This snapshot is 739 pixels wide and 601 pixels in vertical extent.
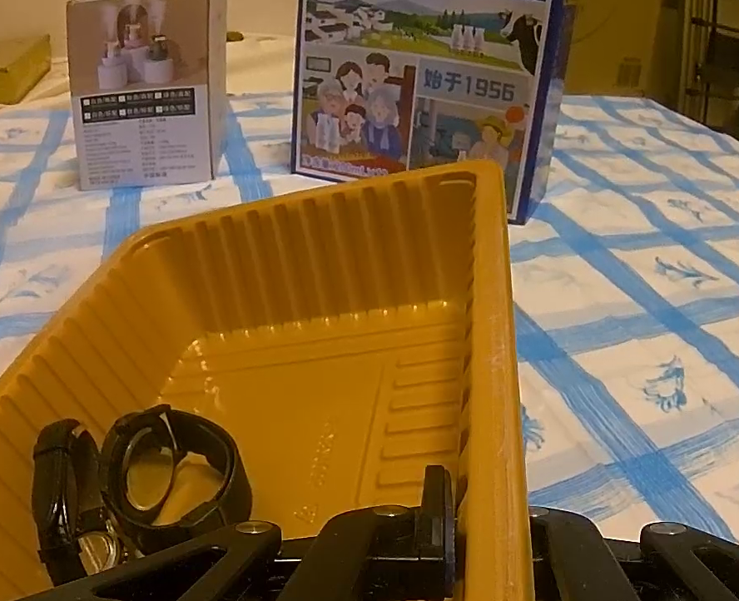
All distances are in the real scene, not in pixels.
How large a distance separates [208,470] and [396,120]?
36.7 centimetres

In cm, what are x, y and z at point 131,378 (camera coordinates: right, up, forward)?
(-12.2, -3.8, 29.8)

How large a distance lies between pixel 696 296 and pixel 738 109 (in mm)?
1479

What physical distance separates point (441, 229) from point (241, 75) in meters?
0.777

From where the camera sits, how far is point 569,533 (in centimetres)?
8.5

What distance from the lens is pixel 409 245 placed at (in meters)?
0.307

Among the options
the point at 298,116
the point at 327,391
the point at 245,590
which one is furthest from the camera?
the point at 298,116

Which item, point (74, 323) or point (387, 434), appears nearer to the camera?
point (387, 434)

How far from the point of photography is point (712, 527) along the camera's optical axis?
234 millimetres

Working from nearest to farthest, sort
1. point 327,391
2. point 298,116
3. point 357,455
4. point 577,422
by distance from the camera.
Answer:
1. point 357,455
2. point 327,391
3. point 577,422
4. point 298,116

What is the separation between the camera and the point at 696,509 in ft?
0.802

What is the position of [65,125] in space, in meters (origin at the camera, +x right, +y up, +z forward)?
(-0.414, 0.236, 0.745)

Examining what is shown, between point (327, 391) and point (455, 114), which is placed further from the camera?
point (455, 114)

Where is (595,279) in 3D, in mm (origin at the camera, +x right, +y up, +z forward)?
(161, 16, 426)

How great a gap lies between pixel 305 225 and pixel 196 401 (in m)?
0.106

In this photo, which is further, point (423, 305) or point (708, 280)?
point (708, 280)

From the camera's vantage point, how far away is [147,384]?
1.011 feet

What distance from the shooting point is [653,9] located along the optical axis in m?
0.913

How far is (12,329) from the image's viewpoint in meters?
0.353

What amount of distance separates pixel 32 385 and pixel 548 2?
0.413 meters

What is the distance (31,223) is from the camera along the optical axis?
48.0 centimetres

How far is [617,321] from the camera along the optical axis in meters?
0.380

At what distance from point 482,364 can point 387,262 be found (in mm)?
179
